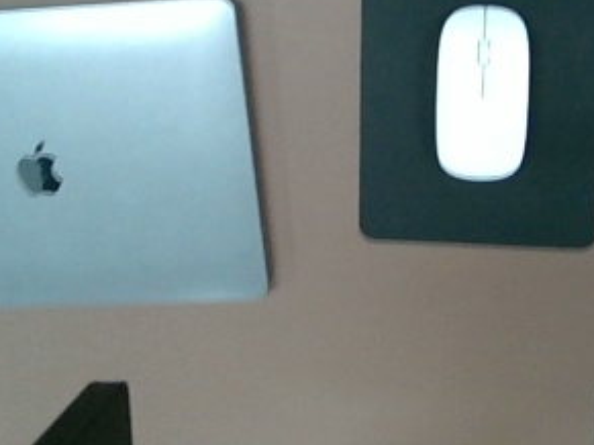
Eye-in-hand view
Question: Seen from the camera, in which direction would pushing the silver laptop located at 27,158 sideways never bring it nearer to the white mouse located at 480,113: right or left?
Answer: left

Question: Working rightmost-first in the camera view, which should be grasped before the other, the silver laptop located at 27,158 or the white mouse located at 480,113?
Answer: the white mouse

Question: If a sorter got both items wrong, which would it have put in the 'large' bin: the white mouse located at 480,113 or the silver laptop located at 27,158?
Answer: the white mouse

Question: Lit by the same flash from equal distance, which of the white mouse located at 480,113 or the silver laptop located at 27,158 would block more of the light?
Answer: the silver laptop

